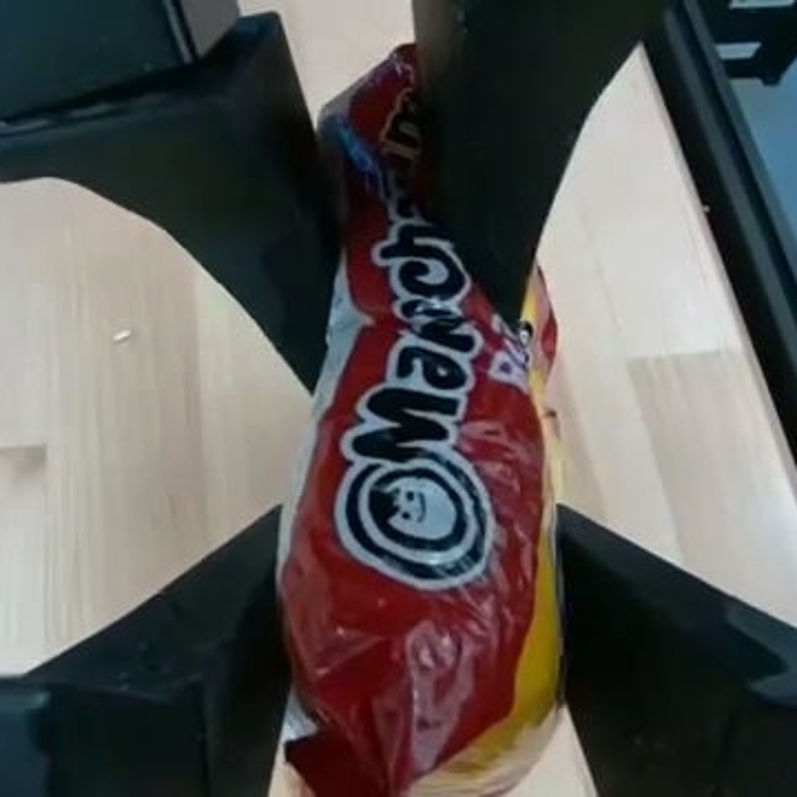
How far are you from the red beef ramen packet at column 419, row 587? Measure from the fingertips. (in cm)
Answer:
4.1
